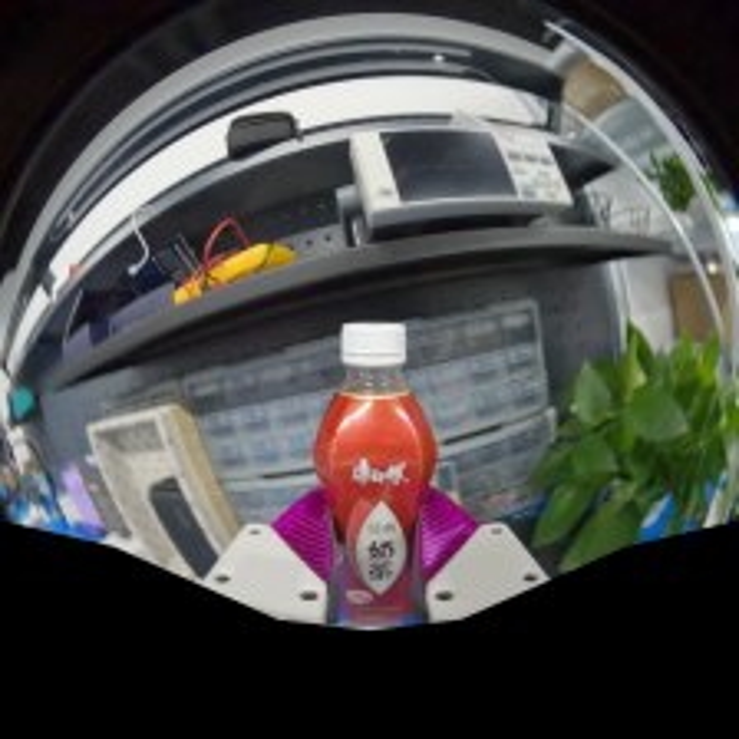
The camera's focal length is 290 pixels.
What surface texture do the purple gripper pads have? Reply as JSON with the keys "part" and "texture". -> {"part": "purple gripper pads", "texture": "ridged"}
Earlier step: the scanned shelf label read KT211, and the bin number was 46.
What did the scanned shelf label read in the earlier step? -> It read KT211.
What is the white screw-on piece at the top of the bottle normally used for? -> It closes the bottle so the drink doesn't spill.
Determine whether the white box @ 160,463 is positioned at a distance of less than 31 cm from the camera. -> No.
Tell me how far it is between the white box @ 160,463 and the shelf @ 364,265. Report lengths in cm. Answer in a sentence. -> It comes to 48.2 cm.
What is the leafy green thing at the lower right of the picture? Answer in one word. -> Plant
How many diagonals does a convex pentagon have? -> A convex pentagon has five diagonals.
